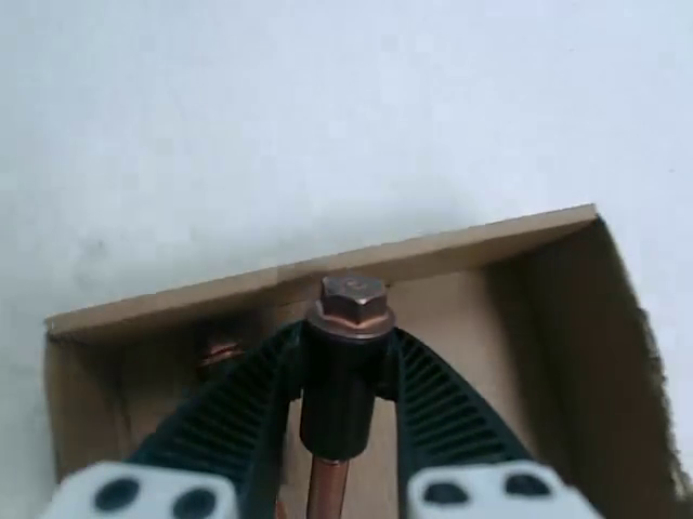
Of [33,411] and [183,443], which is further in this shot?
[33,411]

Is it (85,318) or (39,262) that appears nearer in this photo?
(85,318)

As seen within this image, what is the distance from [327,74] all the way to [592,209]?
11.0 centimetres

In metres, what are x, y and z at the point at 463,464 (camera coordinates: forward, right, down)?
(0.082, 0.018, 0.034)

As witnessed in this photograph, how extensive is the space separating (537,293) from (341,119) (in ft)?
0.322

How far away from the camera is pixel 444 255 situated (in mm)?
142

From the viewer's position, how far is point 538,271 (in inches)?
6.89

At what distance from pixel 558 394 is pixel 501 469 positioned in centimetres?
11.5

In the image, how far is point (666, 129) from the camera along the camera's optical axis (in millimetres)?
211

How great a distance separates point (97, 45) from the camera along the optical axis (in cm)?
17.7

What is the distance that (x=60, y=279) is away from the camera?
0.161 metres

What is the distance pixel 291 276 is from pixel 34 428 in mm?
101

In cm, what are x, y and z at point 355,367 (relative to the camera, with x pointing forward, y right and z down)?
(11.8, 0.0, 2.6)

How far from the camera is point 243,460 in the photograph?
0.084m

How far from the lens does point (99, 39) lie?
0.581ft

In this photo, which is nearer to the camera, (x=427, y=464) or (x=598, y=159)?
(x=427, y=464)

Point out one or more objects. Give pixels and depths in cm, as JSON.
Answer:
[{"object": "cardboard box", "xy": [487, 244], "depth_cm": 14.2}]

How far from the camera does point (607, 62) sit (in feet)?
0.695
